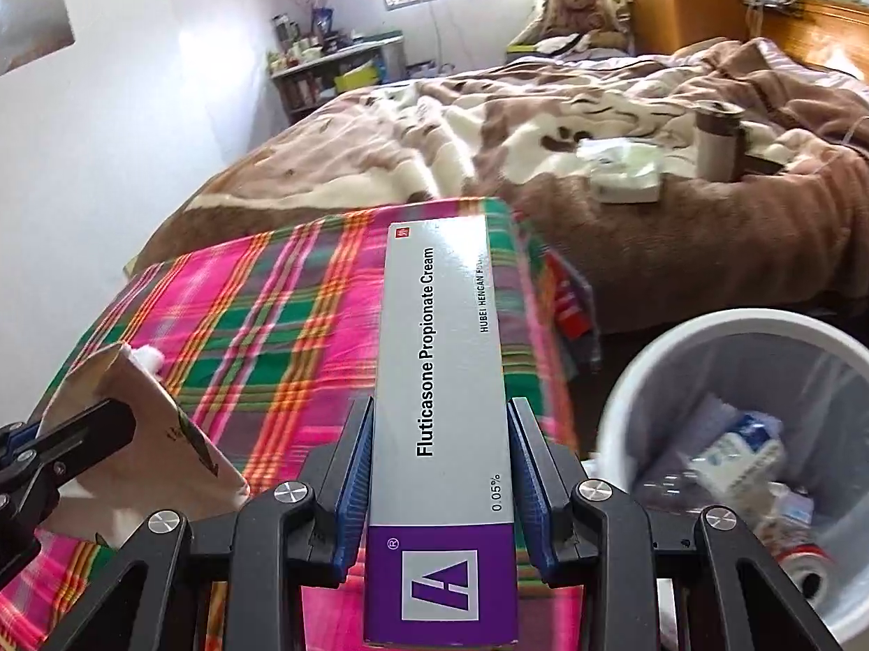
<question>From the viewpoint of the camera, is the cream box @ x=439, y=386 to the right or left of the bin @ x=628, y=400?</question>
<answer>left</answer>
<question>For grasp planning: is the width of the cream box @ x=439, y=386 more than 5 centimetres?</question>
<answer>no</answer>
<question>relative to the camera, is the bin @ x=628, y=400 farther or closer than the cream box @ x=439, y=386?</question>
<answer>farther</answer>
